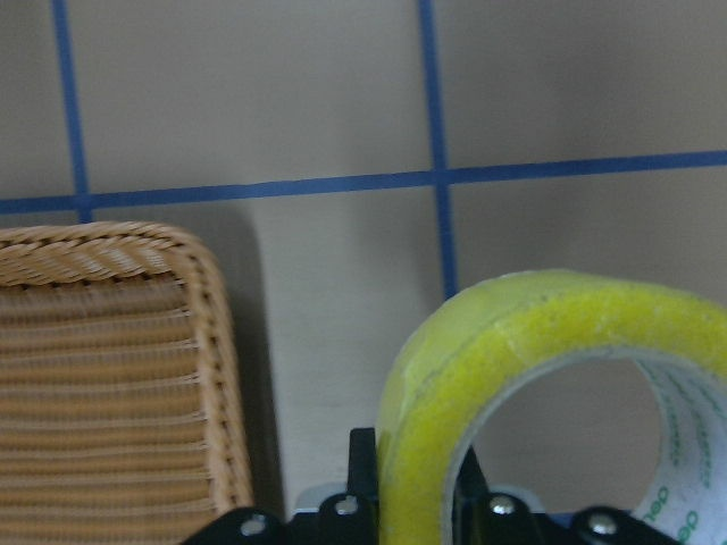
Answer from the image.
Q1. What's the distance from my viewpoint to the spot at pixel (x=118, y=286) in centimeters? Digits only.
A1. 34.6

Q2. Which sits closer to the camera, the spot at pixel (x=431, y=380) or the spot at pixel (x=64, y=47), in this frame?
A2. spot at pixel (x=431, y=380)

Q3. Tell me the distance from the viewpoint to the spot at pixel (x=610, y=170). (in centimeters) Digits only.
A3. 34.5

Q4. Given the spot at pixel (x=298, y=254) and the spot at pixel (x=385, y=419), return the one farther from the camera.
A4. spot at pixel (x=298, y=254)

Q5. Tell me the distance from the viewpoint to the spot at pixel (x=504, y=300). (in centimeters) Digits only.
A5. 13.3

